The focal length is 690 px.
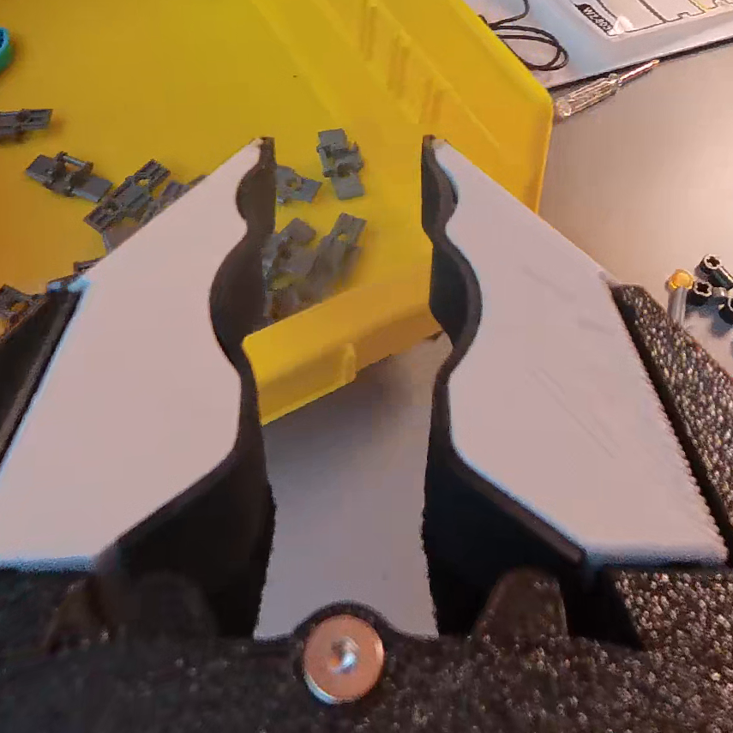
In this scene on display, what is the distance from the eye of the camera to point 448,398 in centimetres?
8.1

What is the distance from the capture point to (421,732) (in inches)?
2.17

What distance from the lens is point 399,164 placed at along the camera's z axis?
0.257 metres

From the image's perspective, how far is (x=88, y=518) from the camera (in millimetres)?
70

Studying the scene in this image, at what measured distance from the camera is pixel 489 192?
112mm

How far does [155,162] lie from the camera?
0.893 ft

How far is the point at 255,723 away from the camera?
0.180 ft
